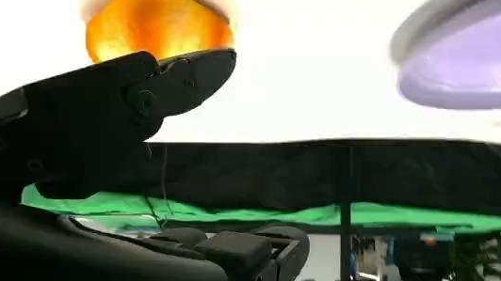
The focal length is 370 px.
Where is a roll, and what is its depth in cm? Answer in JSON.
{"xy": [159, 23], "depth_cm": 22.7}
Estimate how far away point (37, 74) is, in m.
0.354
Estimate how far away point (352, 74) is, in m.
0.344
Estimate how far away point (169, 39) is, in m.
0.232
